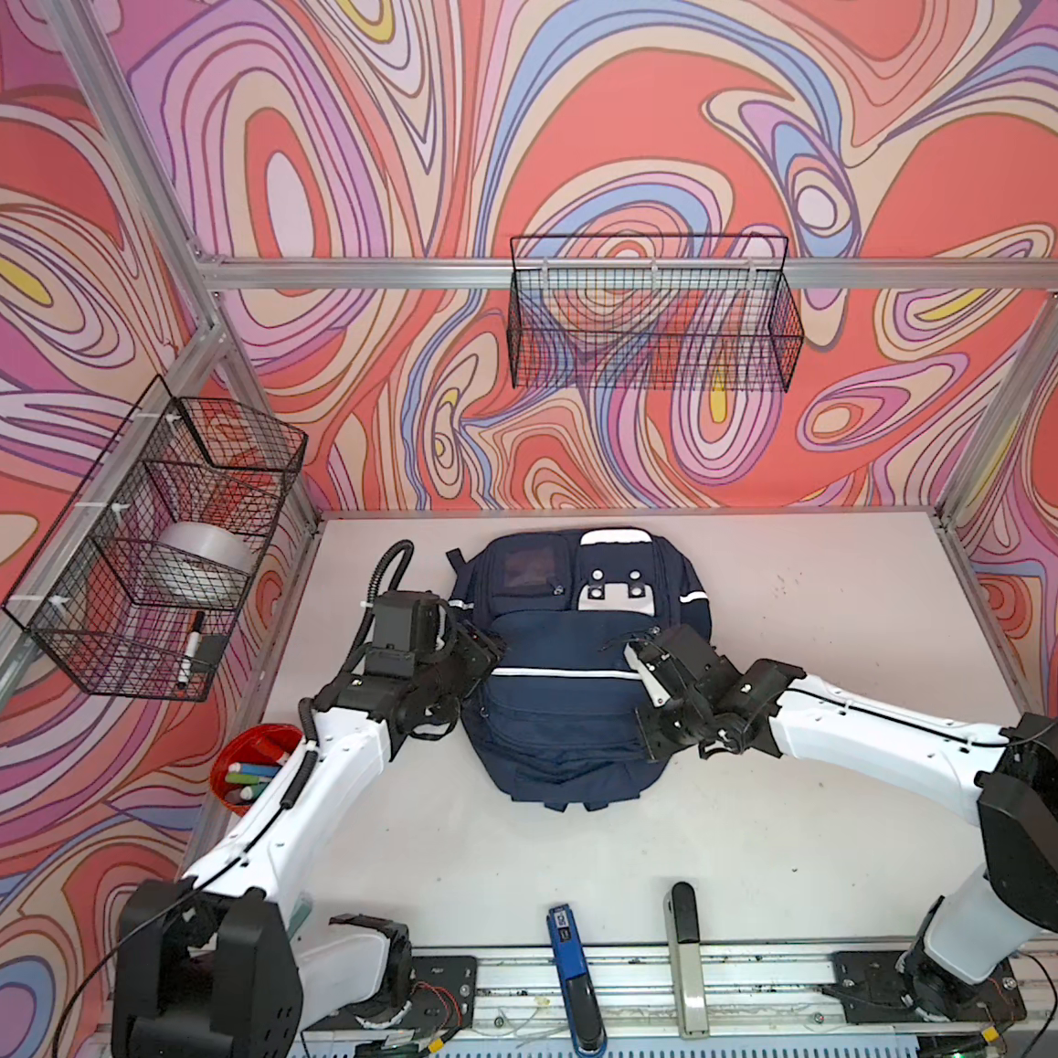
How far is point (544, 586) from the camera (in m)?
1.013
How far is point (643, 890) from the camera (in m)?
0.823
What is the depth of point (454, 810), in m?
0.874
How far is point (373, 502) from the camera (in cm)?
126.5
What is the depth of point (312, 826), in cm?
47.8
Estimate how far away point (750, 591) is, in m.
1.127
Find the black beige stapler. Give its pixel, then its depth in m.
(682, 900), 0.762 m
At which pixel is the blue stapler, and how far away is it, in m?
(569, 958), 0.740 m
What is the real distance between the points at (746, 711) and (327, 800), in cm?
35.5
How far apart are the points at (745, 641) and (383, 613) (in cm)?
59.9
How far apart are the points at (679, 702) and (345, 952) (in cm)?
38.4
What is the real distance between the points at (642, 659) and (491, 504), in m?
0.667
